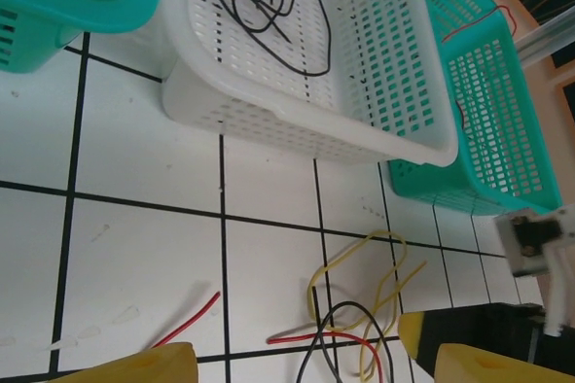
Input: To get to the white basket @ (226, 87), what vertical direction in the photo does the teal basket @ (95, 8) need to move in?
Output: down
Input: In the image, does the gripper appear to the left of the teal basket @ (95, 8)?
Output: No
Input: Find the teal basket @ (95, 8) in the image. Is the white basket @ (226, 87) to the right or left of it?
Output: right
